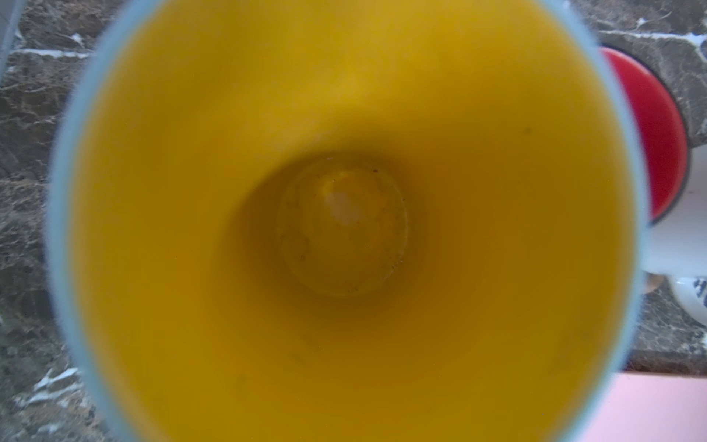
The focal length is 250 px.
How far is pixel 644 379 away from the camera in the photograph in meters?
0.19

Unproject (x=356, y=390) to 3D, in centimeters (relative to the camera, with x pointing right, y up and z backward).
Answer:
(0.1, -3.8, -6.0)

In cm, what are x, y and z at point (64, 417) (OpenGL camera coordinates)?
(-19.1, -12.3, -16.6)

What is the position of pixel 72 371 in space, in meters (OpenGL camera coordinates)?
(-0.190, -0.096, -0.169)

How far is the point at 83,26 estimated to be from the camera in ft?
0.67

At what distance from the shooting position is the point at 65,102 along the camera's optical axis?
0.19m

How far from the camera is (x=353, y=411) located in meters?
0.06

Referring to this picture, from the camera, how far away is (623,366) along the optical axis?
195 mm

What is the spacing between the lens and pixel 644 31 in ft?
0.79

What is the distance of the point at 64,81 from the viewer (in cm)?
19.6

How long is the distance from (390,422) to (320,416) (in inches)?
0.59

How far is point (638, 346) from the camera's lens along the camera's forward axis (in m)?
0.20

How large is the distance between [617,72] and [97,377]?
0.21 m

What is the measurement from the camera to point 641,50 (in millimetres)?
237
